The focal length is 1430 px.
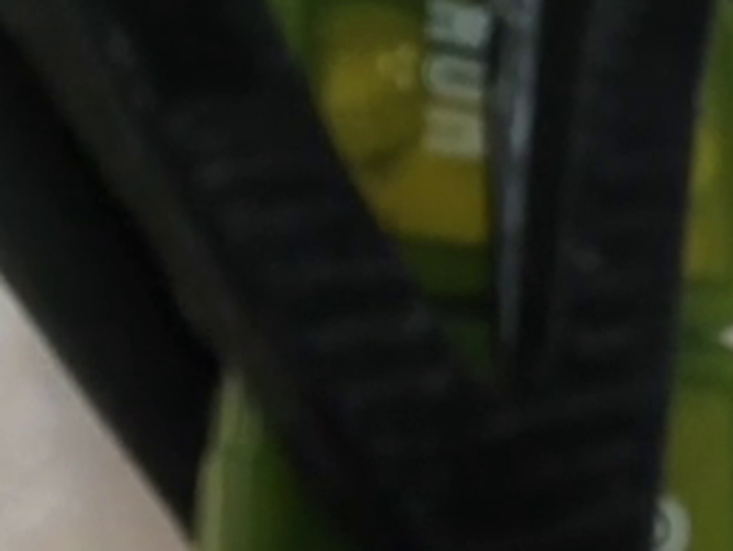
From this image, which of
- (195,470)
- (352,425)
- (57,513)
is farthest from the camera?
(57,513)

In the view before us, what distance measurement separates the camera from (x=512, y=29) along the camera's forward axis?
95mm

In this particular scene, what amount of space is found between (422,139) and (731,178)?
0.02 meters

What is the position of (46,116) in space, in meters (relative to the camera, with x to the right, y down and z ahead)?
(-0.023, -0.011, 0.103)

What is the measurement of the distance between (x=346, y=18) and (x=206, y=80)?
0.84 inches

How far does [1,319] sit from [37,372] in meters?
0.01

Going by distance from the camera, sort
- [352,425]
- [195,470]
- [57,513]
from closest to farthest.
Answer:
1. [352,425]
2. [195,470]
3. [57,513]

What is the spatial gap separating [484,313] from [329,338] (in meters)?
0.02

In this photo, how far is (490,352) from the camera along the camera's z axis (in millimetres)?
92

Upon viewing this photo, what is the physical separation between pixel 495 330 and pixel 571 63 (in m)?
0.02

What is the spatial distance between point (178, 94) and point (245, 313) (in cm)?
1.2

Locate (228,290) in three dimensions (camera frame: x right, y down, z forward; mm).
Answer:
(-8, 1, 79)

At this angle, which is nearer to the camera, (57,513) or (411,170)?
(411,170)

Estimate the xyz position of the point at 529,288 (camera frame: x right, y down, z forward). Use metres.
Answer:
(0.010, 0.001, 0.089)

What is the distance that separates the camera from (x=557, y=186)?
0.09 meters

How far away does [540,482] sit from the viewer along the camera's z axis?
0.275 ft

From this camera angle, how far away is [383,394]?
0.08m

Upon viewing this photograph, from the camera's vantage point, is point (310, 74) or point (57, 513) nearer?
point (310, 74)

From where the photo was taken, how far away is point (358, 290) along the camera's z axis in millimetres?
80

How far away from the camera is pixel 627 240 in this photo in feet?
0.29

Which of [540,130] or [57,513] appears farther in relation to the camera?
[57,513]

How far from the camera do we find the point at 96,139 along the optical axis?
3.24 inches

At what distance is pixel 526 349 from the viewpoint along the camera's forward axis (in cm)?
8.8
